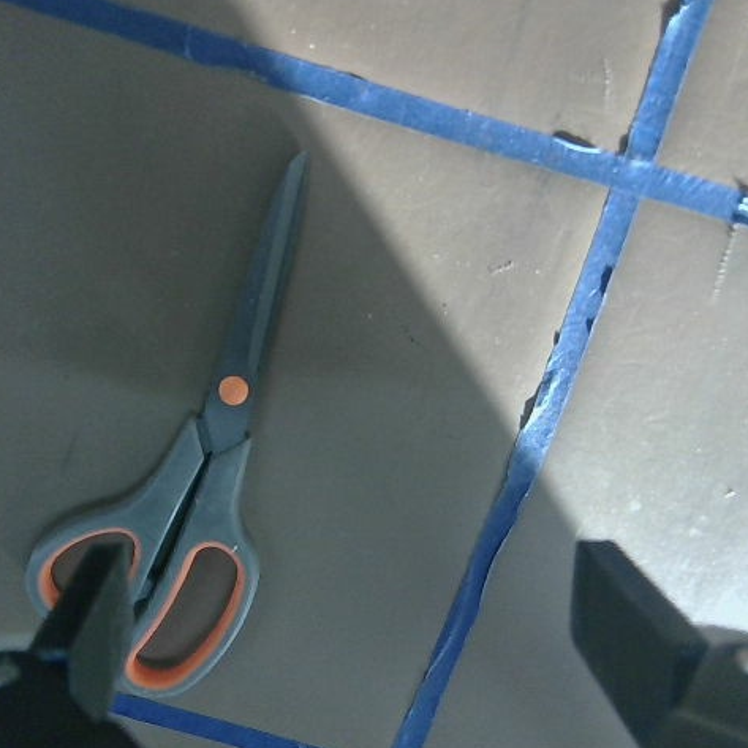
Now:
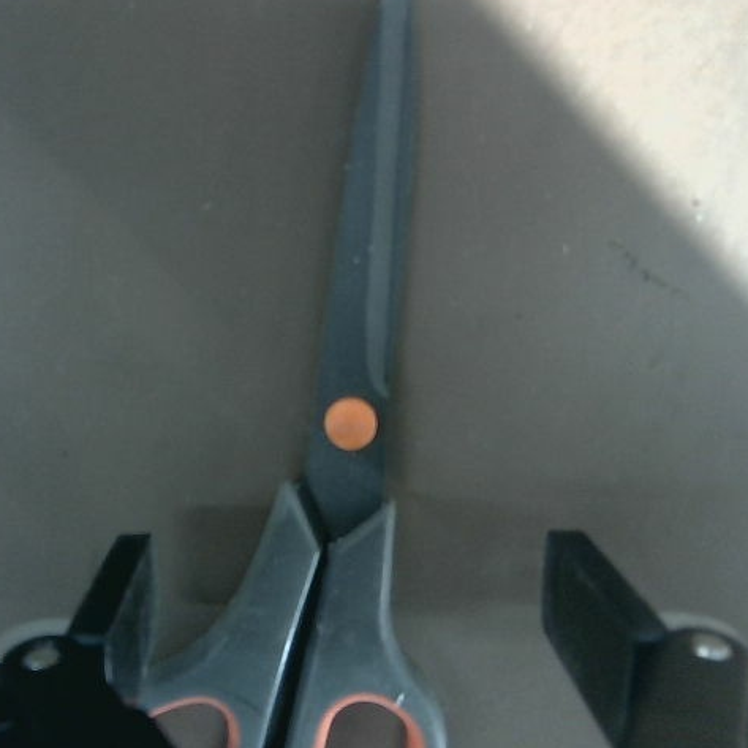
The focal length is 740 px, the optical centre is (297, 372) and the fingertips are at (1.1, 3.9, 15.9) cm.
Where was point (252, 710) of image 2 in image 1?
[150, 541]
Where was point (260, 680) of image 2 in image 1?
[157, 524]
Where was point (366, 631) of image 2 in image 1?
[222, 507]
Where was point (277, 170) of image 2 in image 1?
[216, 241]
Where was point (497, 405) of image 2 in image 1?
[319, 395]
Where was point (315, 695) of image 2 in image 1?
[187, 538]
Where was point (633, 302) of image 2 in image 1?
[403, 351]
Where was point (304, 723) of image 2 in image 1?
[178, 553]
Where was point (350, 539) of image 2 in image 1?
[222, 455]
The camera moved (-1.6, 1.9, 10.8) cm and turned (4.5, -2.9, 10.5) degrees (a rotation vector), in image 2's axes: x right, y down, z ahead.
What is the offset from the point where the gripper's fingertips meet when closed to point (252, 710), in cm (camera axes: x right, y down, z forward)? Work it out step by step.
In image 1: (150, 541)
Lens distortion: small
With the camera's turn undone = (150, 541) rotated by (-4.5, 2.9, -10.5) degrees = (225, 623)
Shift in y = 623 - 710 = -87 px
Pixels from centre = 623 - 372 = 251 px
Depth = (focal length * move down - pixels from centre * move ahead) / shift = (740 * 1.9 - 251 * 10.8) / (-87) = (1406 - 2710.8) / (-87) = -1304.8 / (-87) = 15.0 cm
Right of the camera = (x - centre x) * depth / focal length = (252 - 297) * 15.0 / 740 = -0.9 cm
Down from the camera = (y - centre y) * depth / focal length = (710 - 372) * 15.0 / 740 = 6.9 cm
Offset = (right, down, depth) - fingertips = (-0.9, 6.9, 15.0) - (1.1, 3.9, 15.9) = (-2.0, 3.0, -0.9) cm
Between the fingers? no
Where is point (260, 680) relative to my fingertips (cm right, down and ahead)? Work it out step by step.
In image 1: (157, 524)
Lens distortion: small
With the camera's turn undone = (157, 524) rotated by (-4.5, 2.9, -10.5) degrees = (228, 604)
Shift in y = 604 - 680 = -76 px
Pixels from centre = 604 - 372 = 232 px
Depth = (focal length * move down - pixels from centre * move ahead) / shift = (740 * 1.9 - 232 * 10.8) / (-76) = (1406 - 2505.6) / (-76) = -1099.6 / (-76) = 14.5 cm
Right of the camera = (x - centre x) * depth / focal length = (260 - 297) * 14.5 / 740 = -0.7 cm
Down from the camera = (y - centre y) * depth / focal length = (680 - 372) * 14.5 / 740 = 6.0 cm
Offset = (right, down, depth) - fingertips = (-0.7, 6.0, 14.5) - (1.1, 3.9, 15.9) = (-1.8, 2.1, -1.4) cm
Between the fingers? no
